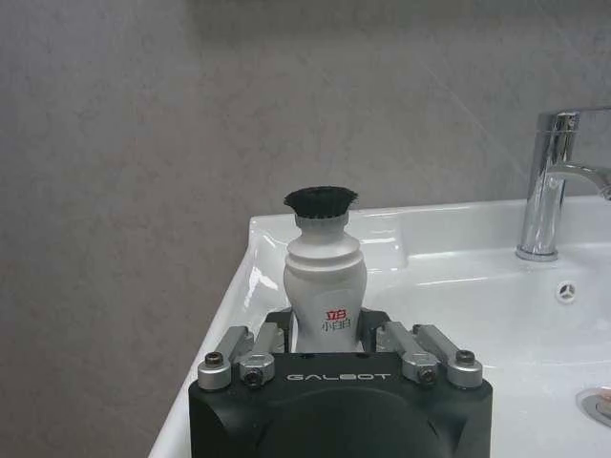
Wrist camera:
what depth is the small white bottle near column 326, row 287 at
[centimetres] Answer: About 18.8 cm
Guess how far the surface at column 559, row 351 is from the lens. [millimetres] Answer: About 455 mm
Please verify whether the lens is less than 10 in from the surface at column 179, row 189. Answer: No
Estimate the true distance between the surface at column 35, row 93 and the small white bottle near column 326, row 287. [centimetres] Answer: About 53.6 cm
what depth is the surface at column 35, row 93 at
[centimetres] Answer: About 50.0 cm
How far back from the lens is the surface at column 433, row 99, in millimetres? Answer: About 516 mm
